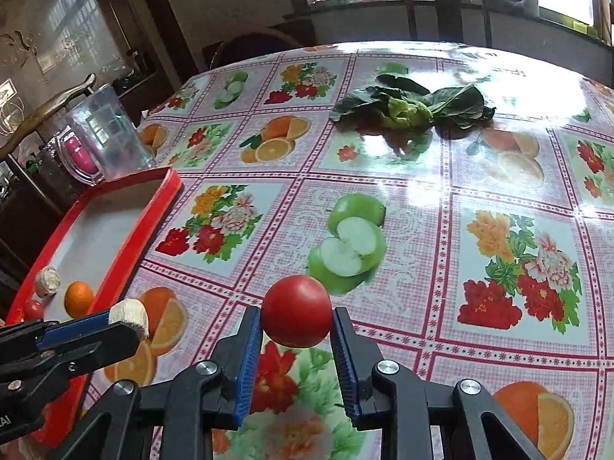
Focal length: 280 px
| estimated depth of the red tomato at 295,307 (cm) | 10.9 |
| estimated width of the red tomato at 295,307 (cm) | 3.0 |
